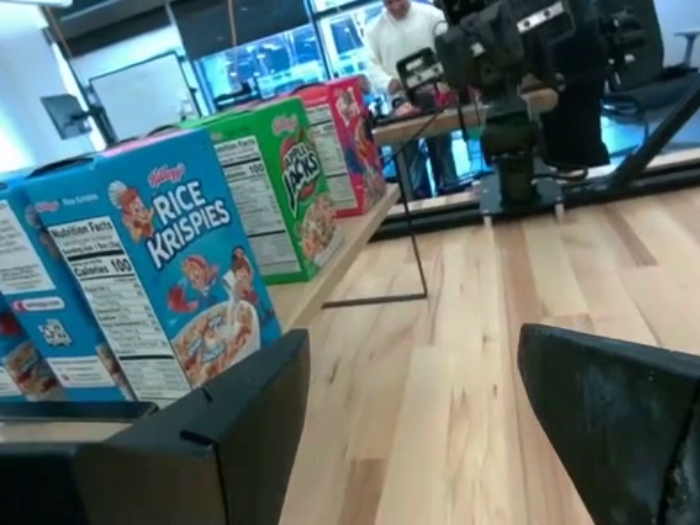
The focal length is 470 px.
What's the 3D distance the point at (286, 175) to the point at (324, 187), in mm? Looks like 60 millimeters.
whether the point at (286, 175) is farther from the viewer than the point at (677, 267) Nope.
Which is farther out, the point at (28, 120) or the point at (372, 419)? I'd go with the point at (28, 120).
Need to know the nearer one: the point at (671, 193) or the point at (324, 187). Closer: the point at (324, 187)
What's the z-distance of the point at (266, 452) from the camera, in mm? 76 millimeters, roughly.
